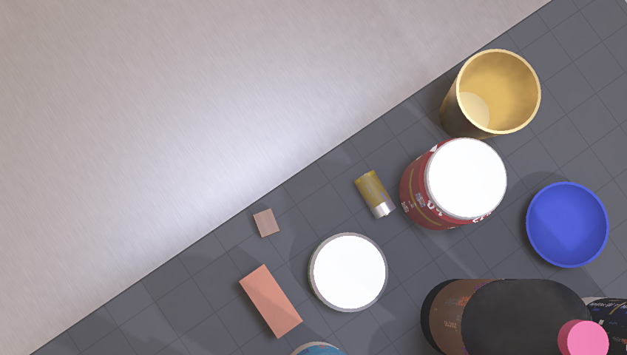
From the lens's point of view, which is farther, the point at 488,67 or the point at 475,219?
the point at 488,67

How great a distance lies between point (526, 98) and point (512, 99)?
1.13 inches

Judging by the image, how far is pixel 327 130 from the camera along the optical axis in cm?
171.2

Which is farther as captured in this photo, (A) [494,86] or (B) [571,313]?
(A) [494,86]

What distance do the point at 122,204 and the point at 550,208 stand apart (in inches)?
42.47

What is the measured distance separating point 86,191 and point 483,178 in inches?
45.52

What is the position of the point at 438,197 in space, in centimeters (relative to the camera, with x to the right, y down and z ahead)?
(12.2, 1.9, 70.3)

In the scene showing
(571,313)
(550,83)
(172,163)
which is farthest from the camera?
(172,163)

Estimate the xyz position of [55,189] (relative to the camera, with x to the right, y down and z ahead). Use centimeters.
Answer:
(-58.4, 2.8, 163.6)

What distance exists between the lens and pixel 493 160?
0.713m

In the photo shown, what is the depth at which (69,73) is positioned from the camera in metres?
1.675

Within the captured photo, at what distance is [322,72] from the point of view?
1.730m

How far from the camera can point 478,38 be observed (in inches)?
70.02

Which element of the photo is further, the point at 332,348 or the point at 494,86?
the point at 494,86

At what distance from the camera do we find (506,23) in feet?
5.876

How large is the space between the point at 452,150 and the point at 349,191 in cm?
15.0

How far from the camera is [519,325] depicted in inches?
21.75

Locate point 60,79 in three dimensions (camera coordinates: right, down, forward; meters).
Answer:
(-0.586, -0.227, 1.671)

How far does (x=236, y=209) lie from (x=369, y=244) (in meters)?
0.922

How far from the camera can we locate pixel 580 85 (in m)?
0.860

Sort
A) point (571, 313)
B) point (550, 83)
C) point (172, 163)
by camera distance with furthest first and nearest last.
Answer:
point (172, 163) → point (550, 83) → point (571, 313)

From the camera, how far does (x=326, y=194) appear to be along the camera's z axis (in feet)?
2.672

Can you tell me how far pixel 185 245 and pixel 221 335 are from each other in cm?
88.3
